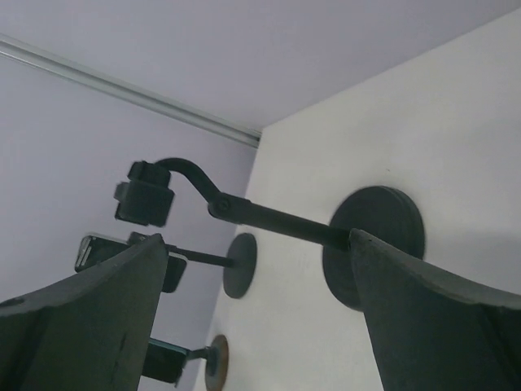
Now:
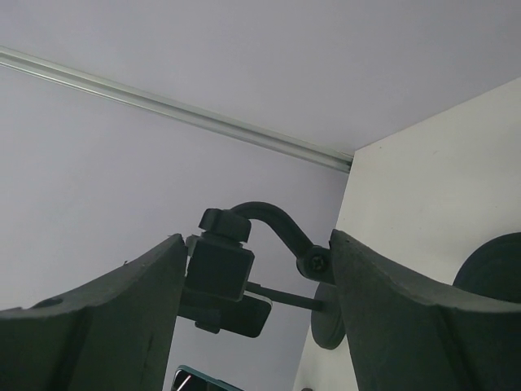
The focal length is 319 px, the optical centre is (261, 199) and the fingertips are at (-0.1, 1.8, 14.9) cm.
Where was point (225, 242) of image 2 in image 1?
[151, 184]
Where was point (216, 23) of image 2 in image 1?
out of view
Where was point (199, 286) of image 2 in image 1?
[133, 213]
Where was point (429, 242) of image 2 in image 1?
[314, 197]
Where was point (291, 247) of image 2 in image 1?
[202, 193]
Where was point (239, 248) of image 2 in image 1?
[162, 187]
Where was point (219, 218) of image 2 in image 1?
[145, 169]
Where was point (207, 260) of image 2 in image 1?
[138, 195]
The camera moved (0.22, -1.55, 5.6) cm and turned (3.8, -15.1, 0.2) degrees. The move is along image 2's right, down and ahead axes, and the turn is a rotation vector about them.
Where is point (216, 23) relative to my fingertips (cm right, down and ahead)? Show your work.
In image 1: out of view, so can't triangulate
Depth ≈ 31.2 cm
Right of the camera ≈ -4.4 cm
Down from the camera ≈ -17.5 cm
From the fingertips = (right, down, depth) − fingertips = (-4.4, -17.5, 31.2) − (-0.1, 1.8, 14.9) = (-4.3, -19.3, 16.3) cm
Between the fingers? no
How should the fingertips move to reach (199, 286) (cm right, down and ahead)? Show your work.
In image 1: (133, 213)
Lens distortion: small
With the camera's turn undone = (133, 213) rotated by (-3.8, 15.1, -0.2) degrees = (223, 233)
Disparity in y = 233 − 286 = -53 px
Pixels from centre = 233 − 199 = 34 px
Depth = (focal length × move down − pixels from centre × move ahead) / disparity = (319 × (-1.55) − 34 × 5.6) / (-53) = (-494.45 − 190.4) / (-53) = -684.85 / (-53) = 12.9 cm
Right of the camera = (x − centre x) × depth / focal length = (199 − 261) × 12.9 / 319 = -2.5 cm
Down from the camera = (y − centre y) × depth / focal length = (286 − 199) × 12.9 / 319 = 3.5 cm
From the fingertips = (right, down, depth) − fingertips = (-2.5, 3.5, 12.9) − (-0.1, 1.8, 14.9) = (-2.4, 1.7, -2.0) cm
Between the fingers? maybe
